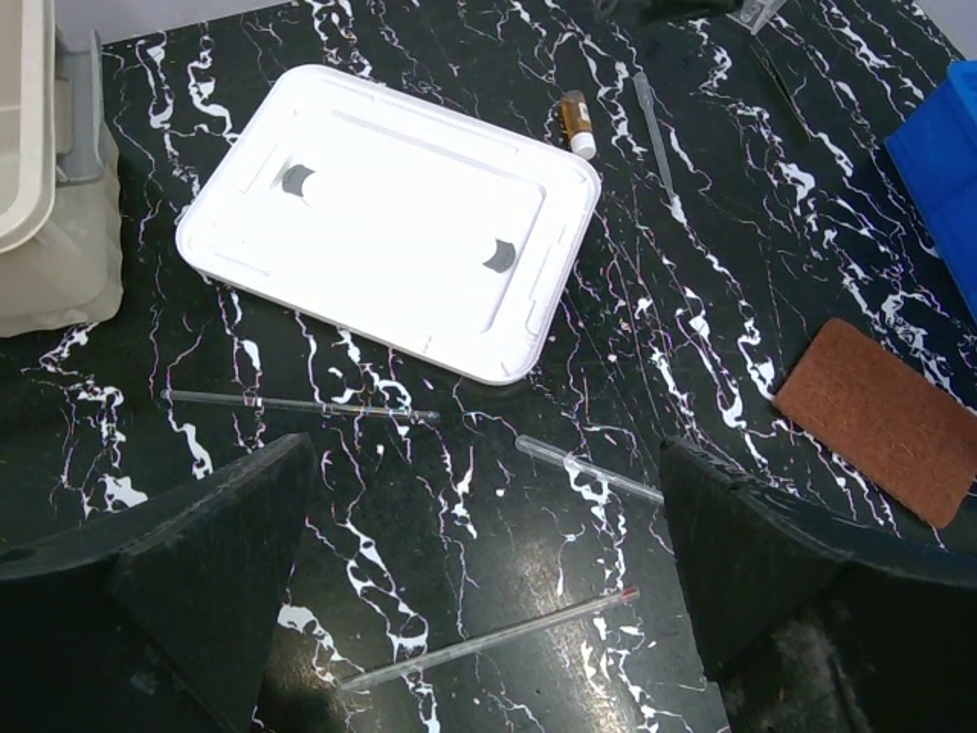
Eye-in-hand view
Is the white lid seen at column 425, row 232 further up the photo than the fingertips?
yes
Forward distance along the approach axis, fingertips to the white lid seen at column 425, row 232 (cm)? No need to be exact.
around 32 cm
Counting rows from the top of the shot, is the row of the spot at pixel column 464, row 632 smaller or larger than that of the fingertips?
larger
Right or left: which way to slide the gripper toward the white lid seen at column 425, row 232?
left
